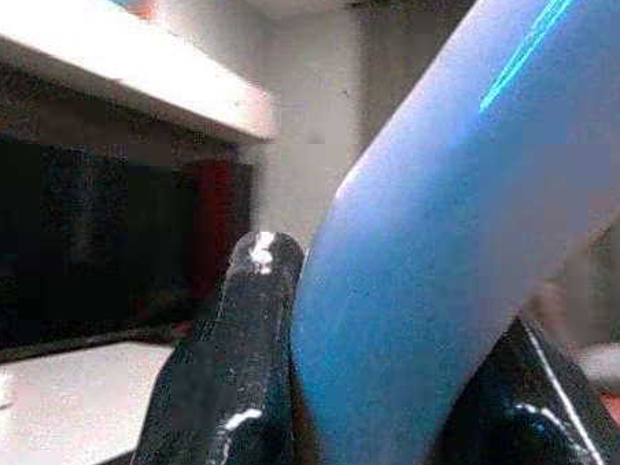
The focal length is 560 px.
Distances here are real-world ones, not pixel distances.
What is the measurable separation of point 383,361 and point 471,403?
0.01 meters

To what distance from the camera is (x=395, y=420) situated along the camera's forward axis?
62mm

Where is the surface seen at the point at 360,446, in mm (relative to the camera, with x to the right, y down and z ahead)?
(6, 24, 63)

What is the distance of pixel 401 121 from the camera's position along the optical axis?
0.06 metres

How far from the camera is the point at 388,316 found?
0.06 meters

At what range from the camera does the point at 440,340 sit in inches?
2.32

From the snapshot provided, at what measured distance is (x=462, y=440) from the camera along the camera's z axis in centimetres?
6.4

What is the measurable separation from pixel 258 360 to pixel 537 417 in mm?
29

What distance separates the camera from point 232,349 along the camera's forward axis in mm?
61

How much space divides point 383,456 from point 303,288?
0.02 meters

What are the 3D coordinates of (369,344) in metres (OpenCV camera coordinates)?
(0.006, 0.012, 0.060)

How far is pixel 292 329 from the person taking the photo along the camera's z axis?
6.5 cm

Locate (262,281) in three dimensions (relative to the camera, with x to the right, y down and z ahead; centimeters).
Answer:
(-0.6, 0.6, 7.2)

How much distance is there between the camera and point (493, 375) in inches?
2.45

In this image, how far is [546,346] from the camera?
6.5 cm

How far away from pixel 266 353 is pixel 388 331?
0.01 m

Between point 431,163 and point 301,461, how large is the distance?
0.04 metres
